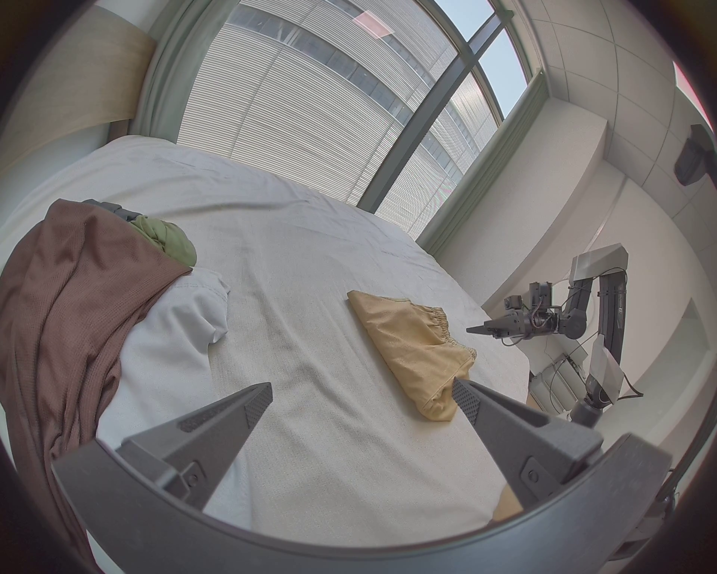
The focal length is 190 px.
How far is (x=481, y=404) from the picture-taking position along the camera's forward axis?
0.214 ft

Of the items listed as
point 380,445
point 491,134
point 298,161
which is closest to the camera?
point 380,445

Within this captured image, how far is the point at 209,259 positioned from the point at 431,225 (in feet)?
6.307

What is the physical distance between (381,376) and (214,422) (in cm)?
27.4

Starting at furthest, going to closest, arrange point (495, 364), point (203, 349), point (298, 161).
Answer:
point (298, 161), point (495, 364), point (203, 349)

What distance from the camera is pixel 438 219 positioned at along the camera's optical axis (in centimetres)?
176.5

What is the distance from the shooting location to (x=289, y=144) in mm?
940

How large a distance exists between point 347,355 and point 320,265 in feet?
0.749

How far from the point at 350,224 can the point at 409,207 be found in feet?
3.455

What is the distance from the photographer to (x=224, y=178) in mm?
517

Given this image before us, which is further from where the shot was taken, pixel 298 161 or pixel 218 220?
pixel 298 161

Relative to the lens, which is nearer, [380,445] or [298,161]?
[380,445]

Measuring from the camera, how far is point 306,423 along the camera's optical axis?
0.180 m

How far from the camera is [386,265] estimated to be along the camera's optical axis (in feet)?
2.240

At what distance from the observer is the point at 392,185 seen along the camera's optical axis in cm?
137.2

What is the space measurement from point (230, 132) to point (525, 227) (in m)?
2.467

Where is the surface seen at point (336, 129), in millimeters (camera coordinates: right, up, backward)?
(-139, 999, -1003)

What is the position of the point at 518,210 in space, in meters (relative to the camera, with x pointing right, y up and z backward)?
(1.623, 0.785, -1.525)

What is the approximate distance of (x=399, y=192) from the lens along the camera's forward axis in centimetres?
150.5

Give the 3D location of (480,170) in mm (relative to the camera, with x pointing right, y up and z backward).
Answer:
(1178, 1127, -1496)

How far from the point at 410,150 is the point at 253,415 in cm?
162.2

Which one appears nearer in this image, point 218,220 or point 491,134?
point 218,220

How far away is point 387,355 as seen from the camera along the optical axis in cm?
30.1
